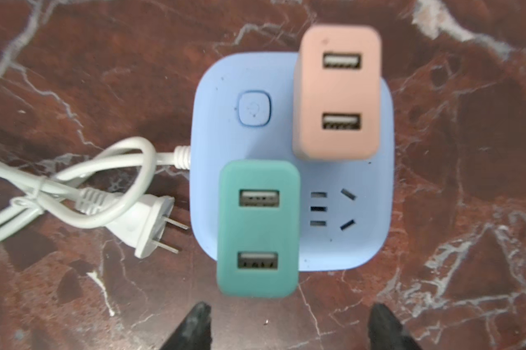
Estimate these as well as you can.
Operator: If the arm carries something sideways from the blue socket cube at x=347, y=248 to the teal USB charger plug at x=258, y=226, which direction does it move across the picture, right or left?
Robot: left
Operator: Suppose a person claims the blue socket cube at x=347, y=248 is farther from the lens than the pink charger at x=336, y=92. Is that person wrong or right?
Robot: right
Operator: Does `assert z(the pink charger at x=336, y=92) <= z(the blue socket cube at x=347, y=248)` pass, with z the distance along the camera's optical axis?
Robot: yes
